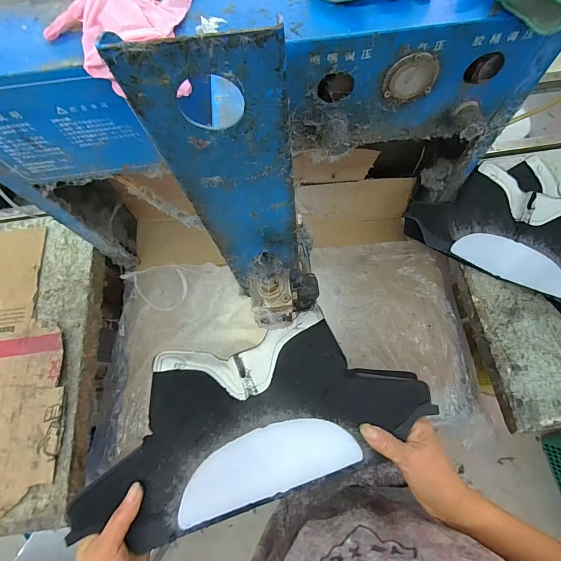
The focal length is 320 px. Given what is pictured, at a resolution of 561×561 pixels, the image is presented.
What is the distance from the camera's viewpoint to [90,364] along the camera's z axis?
58.1 cm

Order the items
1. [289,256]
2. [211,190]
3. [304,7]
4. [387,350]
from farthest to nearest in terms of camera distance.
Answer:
[387,350] → [304,7] → [289,256] → [211,190]

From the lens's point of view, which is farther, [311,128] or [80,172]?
[80,172]

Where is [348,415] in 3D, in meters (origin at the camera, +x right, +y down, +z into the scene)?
(0.078, 0.150, 0.377)

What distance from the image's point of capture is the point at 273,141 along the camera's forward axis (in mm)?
141

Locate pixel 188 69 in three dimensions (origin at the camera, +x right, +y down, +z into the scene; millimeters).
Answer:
(-31, -72, 106)

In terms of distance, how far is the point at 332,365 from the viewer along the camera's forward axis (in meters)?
0.401

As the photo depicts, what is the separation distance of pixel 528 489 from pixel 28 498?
1367mm

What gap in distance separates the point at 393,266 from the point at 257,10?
0.511 meters

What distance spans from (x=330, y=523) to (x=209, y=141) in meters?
0.404

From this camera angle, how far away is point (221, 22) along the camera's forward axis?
0.975ft

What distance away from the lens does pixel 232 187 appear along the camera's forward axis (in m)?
0.170

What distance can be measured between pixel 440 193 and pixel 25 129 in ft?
1.983

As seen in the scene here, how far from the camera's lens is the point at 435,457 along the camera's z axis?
0.334 m

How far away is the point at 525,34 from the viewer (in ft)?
0.957

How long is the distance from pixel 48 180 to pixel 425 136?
19.79 inches

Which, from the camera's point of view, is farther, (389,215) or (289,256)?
(389,215)

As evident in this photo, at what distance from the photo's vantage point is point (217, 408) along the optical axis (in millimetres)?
408

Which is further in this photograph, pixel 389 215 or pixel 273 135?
pixel 389 215

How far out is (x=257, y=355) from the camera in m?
0.432

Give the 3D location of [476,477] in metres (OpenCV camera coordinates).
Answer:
(0.655, 0.645, 1.102)

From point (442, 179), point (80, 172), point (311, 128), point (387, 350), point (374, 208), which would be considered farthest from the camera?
point (374, 208)

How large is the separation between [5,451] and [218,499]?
0.389 meters
